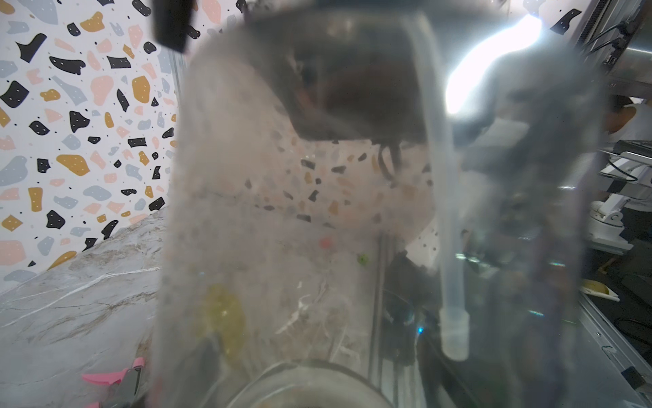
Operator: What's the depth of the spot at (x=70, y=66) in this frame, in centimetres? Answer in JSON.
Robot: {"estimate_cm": 48.7}
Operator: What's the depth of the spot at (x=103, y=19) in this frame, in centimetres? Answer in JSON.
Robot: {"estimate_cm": 52.5}
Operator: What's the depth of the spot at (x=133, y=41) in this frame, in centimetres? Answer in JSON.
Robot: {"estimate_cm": 59.3}
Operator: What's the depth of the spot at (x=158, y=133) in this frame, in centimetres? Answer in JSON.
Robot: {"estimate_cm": 71.8}
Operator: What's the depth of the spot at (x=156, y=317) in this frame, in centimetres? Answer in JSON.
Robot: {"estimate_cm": 43.1}
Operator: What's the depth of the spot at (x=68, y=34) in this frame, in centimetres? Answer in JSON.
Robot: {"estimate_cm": 47.5}
